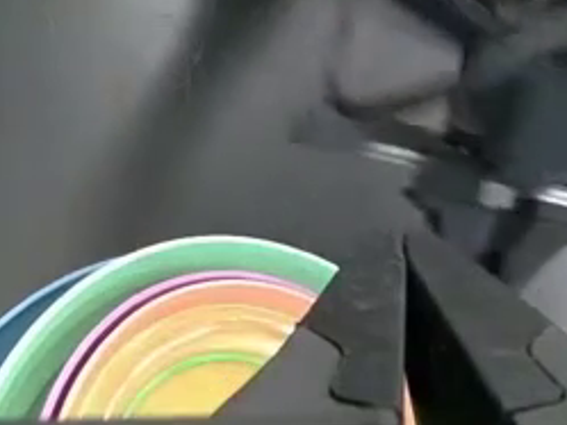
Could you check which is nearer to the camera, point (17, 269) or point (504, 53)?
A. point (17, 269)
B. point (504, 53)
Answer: B. point (504, 53)
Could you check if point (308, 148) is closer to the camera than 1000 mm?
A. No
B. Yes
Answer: B. Yes
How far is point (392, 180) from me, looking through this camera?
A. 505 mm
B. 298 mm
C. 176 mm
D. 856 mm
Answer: A. 505 mm
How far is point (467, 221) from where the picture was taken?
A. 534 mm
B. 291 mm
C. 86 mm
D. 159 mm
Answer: B. 291 mm
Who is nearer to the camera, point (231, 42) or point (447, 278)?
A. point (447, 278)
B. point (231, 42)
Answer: A. point (447, 278)
